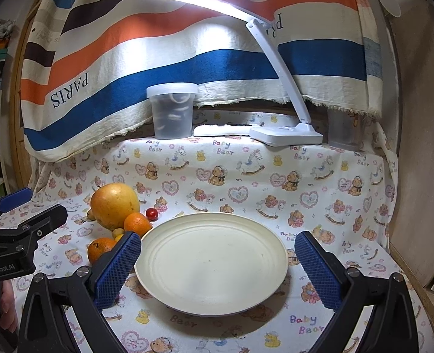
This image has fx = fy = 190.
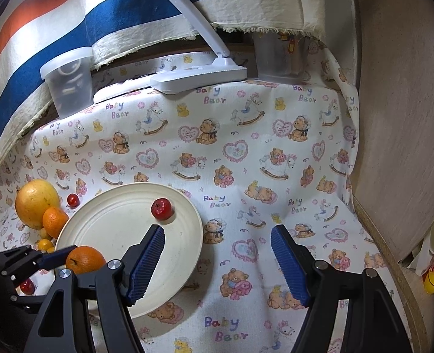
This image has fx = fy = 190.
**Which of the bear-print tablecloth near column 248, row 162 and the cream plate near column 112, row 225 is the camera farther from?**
My answer is the bear-print tablecloth.

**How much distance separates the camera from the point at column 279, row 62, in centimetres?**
Around 21.7 cm.

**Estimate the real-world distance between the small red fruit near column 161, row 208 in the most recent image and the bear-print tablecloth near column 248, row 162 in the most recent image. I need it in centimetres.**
Estimated: 13.8 cm.

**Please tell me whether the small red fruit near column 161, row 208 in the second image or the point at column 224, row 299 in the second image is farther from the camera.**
the small red fruit near column 161, row 208 in the second image

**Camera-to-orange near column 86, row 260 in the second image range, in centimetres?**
I'd say 13.5 cm.

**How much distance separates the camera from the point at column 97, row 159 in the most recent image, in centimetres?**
About 26.1 cm from the camera.

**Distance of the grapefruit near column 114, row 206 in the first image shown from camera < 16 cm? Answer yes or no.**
no

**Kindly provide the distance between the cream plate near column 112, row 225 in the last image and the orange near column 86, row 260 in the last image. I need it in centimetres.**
Around 8.6 cm.

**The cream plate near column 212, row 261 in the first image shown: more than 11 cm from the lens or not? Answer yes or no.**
yes

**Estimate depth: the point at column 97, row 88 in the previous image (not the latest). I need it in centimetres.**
Looks like 29.7 cm.

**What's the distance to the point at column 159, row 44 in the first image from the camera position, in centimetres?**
Looks like 32.5 cm.

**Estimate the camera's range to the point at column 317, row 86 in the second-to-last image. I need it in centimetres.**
Approximately 24.7 cm.

